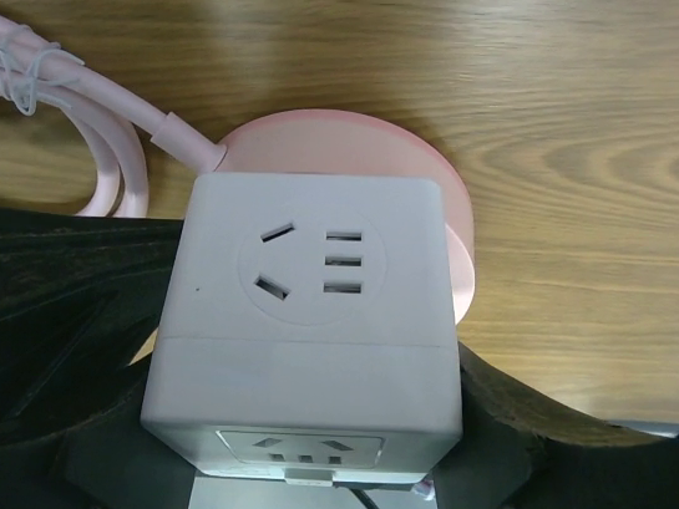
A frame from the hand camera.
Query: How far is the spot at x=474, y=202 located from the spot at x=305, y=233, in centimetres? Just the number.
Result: 9.5
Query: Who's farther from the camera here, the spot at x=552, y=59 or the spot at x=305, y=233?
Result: spot at x=552, y=59
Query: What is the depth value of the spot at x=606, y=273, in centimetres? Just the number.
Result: 20.7
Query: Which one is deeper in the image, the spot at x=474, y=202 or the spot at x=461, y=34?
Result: spot at x=474, y=202
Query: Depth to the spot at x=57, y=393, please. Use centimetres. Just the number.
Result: 11.5
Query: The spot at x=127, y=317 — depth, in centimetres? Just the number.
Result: 13.0
